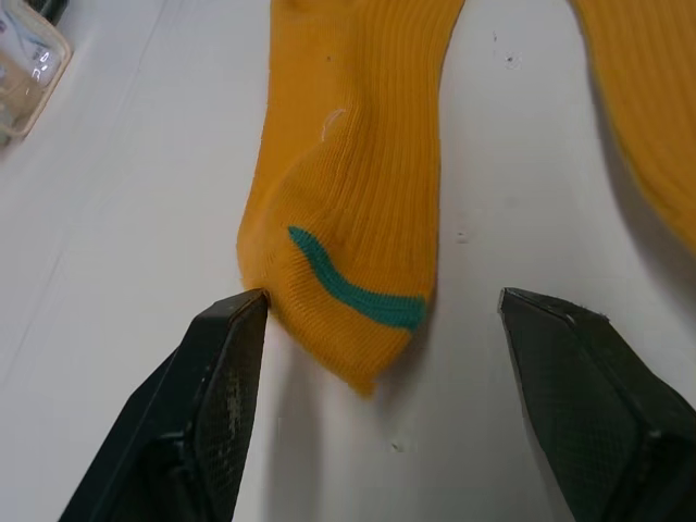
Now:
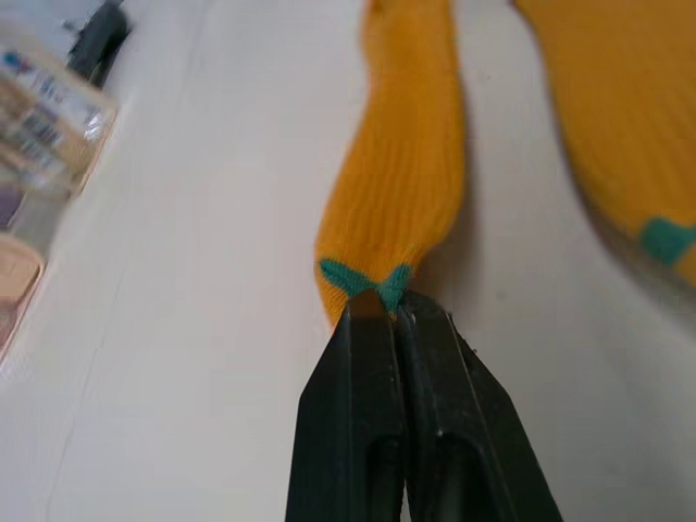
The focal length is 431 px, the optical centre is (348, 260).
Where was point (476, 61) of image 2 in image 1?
[496, 39]
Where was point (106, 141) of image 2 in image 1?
[58, 84]
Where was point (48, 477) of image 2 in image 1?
out of view
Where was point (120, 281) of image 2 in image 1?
[64, 246]
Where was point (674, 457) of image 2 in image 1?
out of view
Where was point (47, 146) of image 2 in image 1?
out of view
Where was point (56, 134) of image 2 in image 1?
out of view
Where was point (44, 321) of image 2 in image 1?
out of view
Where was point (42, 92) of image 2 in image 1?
out of view
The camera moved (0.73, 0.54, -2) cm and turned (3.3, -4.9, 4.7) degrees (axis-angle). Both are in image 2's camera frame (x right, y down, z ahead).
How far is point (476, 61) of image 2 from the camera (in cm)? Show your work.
In image 1: (496, 39)
Lens distortion: small
Without the rotation = (496, 39) rotated by (-3.3, 4.9, -4.7) degrees = (516, 50)
Shift in x = 516 - 476 = 40 px
Pixels from centre = 516 - 348 = 168 px
Depth = (focal length * move right - pixels from centre * move ahead) / shift = (431 * 0.73 - 168 * (-2)) / 40 = (314.63 - (-336)) / 40 = 650.63 / 40 = 16.3 cm
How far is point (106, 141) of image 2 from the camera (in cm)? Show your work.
In image 1: (58, 84)
Lens distortion: small
Without the rotation = (58, 84) rotated by (-3.3, 4.9, -4.7) degrees = (102, 141)
Shift in x = 102 - 106 = -4 px, too small to triangulate
Estimated depth: about 40.2 cm
